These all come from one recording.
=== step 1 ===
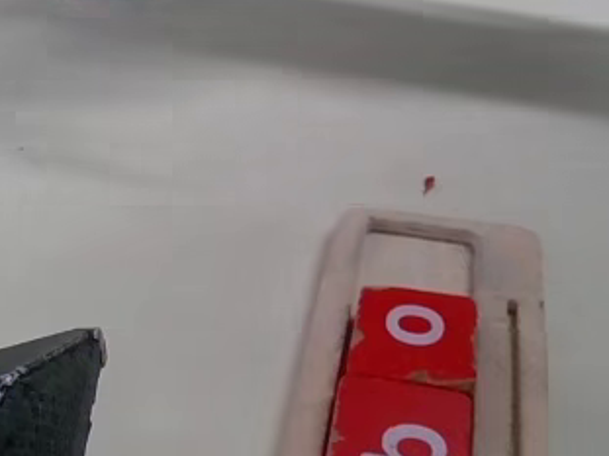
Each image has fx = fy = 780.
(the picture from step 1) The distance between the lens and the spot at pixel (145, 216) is 0.24 metres.
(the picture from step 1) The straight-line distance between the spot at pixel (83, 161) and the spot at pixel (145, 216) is 0.04 metres.
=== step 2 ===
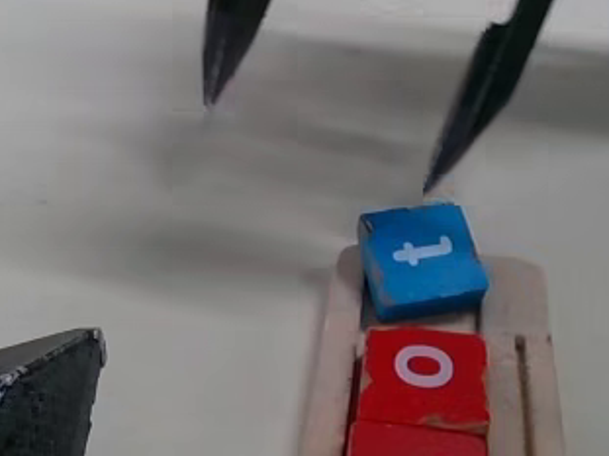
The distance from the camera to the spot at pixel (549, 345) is 0.20 metres.
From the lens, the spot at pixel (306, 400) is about 0.19 metres away.
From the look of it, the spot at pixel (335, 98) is 0.31 metres from the camera.
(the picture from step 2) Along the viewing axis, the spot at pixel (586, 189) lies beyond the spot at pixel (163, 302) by 0.04 metres.
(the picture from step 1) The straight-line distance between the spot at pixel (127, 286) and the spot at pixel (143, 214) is 0.03 metres.
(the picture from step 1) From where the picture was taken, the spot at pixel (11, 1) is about 0.35 metres away.
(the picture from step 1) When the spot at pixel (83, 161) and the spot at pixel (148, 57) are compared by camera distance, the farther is the spot at pixel (148, 57).
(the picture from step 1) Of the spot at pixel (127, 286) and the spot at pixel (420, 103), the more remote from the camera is the spot at pixel (420, 103).
